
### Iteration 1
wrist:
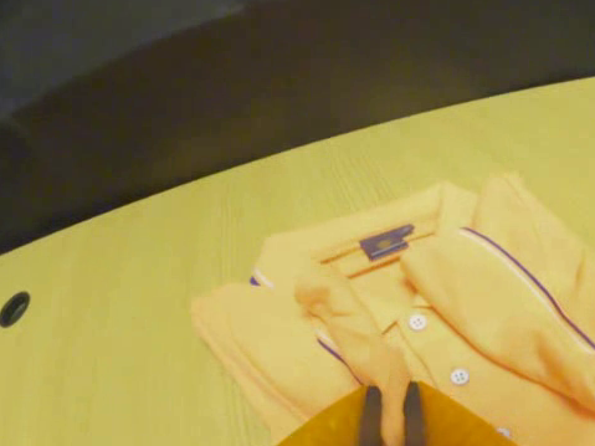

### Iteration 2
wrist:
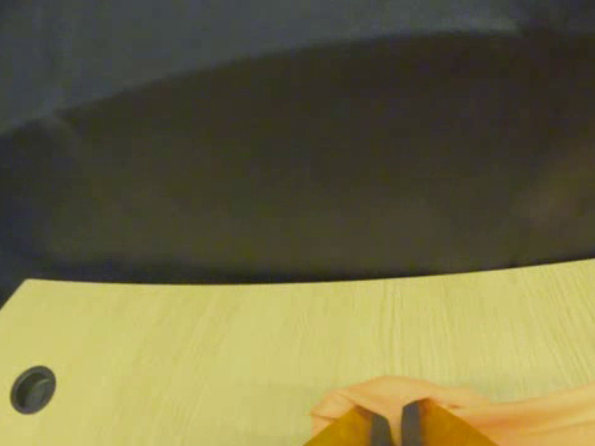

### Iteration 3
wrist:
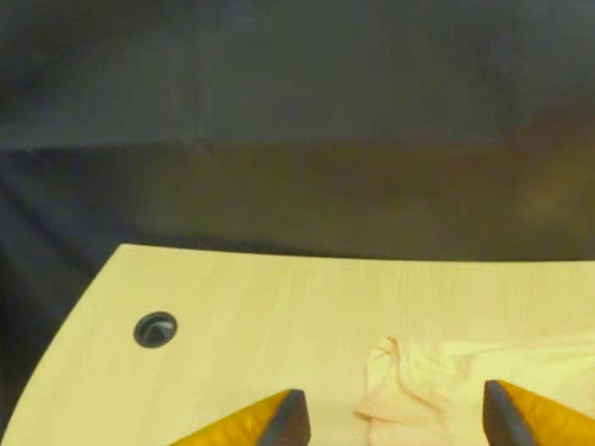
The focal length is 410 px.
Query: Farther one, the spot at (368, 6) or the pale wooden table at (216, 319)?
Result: The pale wooden table at (216, 319).
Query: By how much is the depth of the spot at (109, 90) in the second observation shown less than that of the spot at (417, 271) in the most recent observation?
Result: 2.4 inches.
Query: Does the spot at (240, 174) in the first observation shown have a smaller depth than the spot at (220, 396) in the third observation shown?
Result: Nope.
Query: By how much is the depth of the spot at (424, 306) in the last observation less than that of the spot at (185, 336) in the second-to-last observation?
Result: 2.3 inches.
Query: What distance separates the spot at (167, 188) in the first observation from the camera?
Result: 20.2 inches.
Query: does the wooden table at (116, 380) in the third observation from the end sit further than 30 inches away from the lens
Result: Nope.
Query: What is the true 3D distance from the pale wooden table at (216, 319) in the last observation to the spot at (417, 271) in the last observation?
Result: 6.9 inches.
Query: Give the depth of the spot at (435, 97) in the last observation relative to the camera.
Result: 9.6 inches.
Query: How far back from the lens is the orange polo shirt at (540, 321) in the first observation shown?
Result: 6.8 inches.
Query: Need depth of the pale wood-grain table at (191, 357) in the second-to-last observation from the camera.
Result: 12.9 inches.
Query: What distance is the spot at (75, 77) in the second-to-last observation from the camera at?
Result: 10.3 inches.
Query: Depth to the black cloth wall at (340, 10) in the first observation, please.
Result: 15.3 inches.
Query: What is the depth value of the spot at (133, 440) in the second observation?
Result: 10.0 inches.
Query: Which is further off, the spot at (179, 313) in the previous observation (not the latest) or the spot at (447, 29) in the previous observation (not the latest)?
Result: The spot at (179, 313) in the previous observation (not the latest).
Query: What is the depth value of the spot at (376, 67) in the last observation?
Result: 9.5 inches.
